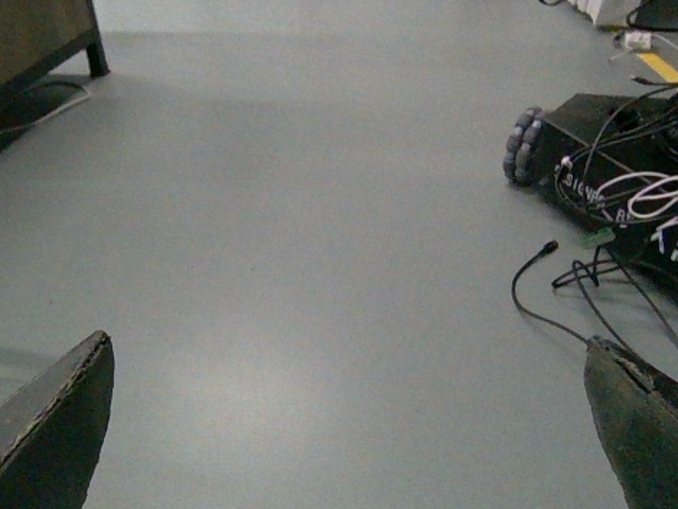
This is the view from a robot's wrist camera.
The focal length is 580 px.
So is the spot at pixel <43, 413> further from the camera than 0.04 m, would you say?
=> Yes
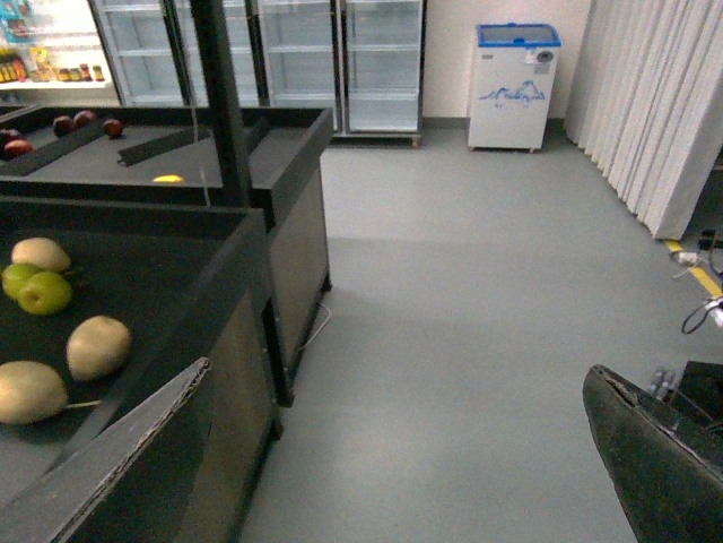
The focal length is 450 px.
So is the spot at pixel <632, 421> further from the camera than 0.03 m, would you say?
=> Yes
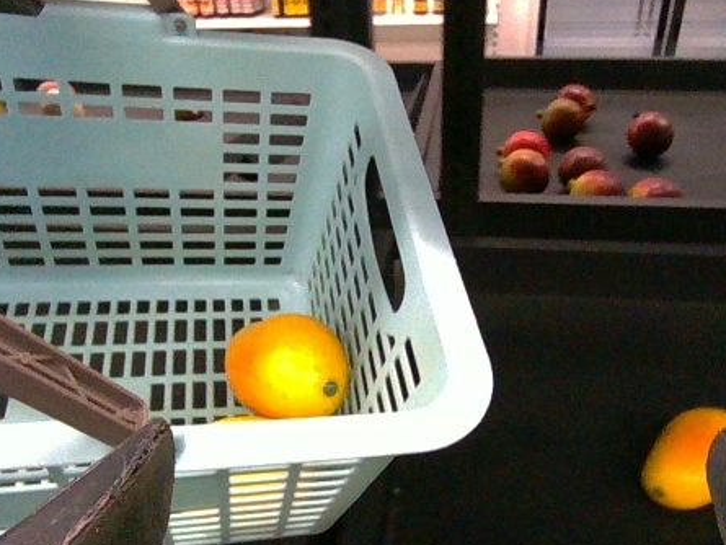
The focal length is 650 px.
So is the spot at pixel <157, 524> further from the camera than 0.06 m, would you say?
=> Yes
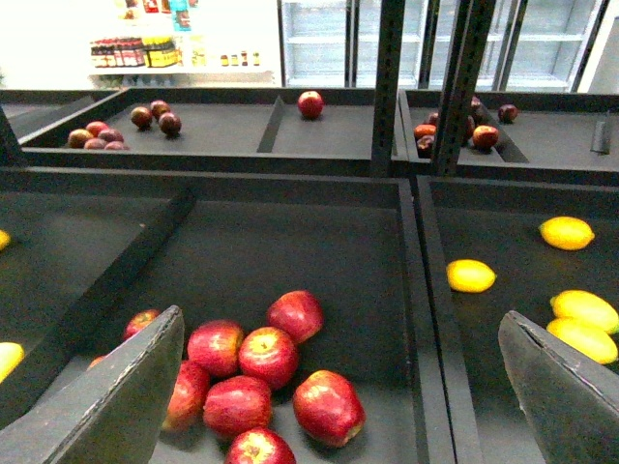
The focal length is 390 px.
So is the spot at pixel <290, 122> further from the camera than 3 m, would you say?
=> No
